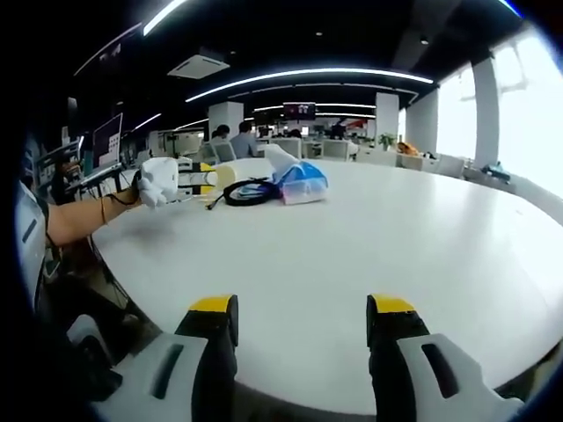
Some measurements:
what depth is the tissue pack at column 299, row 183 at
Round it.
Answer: approx. 39 centimetres
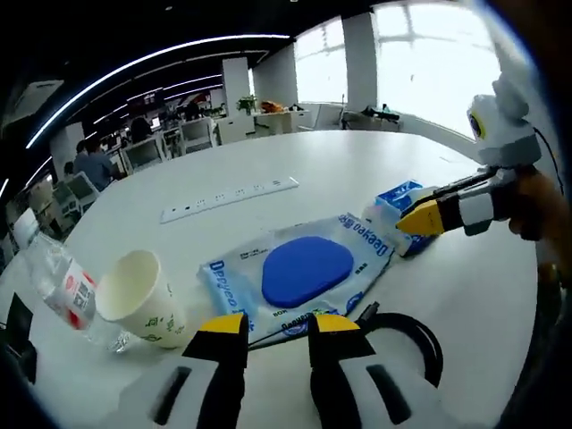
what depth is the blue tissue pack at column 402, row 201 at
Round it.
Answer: approx. 23 centimetres
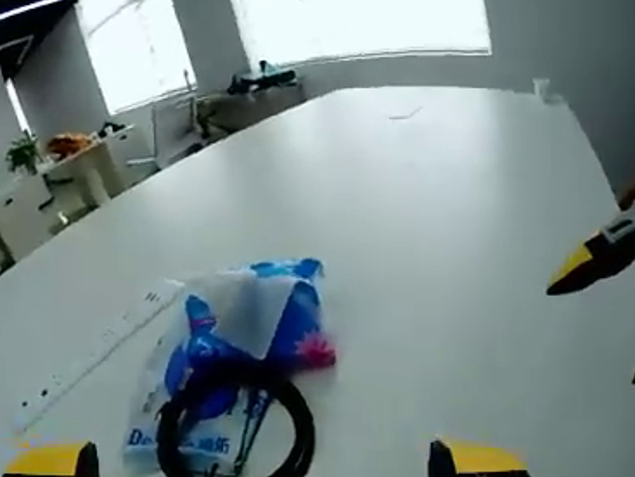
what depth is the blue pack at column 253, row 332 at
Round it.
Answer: approx. 30 centimetres
